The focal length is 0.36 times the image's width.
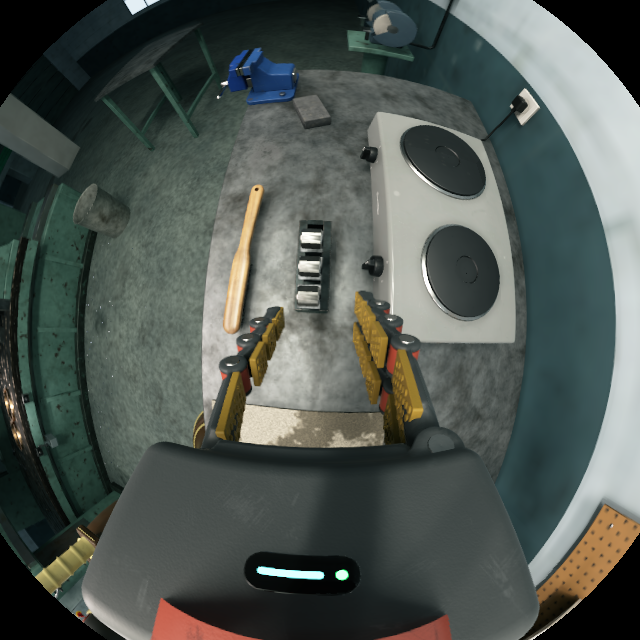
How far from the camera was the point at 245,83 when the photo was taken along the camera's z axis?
35.5cm

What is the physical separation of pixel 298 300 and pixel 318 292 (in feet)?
0.08

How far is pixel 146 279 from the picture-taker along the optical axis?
4.207ft

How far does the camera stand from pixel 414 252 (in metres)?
0.32

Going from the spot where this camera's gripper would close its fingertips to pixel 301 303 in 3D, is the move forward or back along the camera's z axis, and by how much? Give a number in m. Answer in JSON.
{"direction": "forward", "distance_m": 0.080}

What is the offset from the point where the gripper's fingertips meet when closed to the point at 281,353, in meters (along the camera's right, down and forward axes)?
(-0.064, 0.051, 0.218)

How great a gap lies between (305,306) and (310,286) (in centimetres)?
2.3

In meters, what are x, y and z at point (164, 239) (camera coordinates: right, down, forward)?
(-1.080, -0.559, 1.290)

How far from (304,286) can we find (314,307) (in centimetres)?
2.9

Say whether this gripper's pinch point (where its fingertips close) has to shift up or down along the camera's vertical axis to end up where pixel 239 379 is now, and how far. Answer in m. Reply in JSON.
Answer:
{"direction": "down", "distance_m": 0.022}

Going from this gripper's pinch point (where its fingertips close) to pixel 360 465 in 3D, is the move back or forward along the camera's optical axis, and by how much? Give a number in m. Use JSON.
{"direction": "back", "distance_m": 0.125}

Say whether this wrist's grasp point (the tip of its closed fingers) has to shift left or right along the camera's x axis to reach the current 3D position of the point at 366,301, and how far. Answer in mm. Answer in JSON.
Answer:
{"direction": "right", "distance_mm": 33}

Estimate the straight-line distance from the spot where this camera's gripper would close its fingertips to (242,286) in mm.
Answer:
232

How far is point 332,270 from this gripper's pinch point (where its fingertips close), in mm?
241

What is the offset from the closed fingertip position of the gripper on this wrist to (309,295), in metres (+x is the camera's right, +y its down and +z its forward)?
(-0.010, -0.032, 0.076)

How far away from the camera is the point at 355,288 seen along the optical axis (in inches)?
15.35

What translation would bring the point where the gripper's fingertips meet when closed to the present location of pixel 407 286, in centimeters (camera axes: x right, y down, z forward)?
(12.7, -5.4, 14.6)

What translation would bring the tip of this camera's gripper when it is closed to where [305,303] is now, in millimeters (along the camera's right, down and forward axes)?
(-15, -23, 80)

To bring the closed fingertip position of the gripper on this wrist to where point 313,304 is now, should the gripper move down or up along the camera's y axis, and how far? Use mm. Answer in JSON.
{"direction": "up", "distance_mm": 22}

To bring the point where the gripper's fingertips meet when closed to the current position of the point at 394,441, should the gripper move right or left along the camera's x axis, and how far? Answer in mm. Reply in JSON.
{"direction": "right", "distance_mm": 31}
